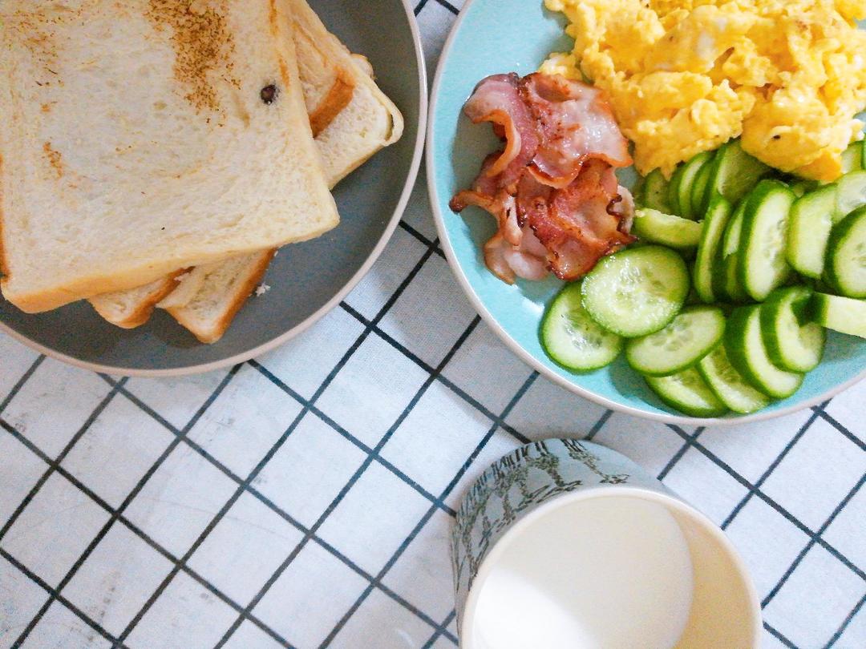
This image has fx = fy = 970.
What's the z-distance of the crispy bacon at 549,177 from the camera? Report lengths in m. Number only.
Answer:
0.348
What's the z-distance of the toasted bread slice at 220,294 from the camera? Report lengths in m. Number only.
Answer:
0.343
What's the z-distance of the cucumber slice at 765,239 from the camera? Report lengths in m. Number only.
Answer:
0.332
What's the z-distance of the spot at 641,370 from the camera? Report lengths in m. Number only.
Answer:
0.346
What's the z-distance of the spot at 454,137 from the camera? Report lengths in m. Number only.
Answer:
0.346
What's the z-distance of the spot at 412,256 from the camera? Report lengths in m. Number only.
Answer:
0.368
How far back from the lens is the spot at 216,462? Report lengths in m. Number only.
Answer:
0.374
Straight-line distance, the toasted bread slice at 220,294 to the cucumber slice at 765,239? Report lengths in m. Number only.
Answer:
0.191
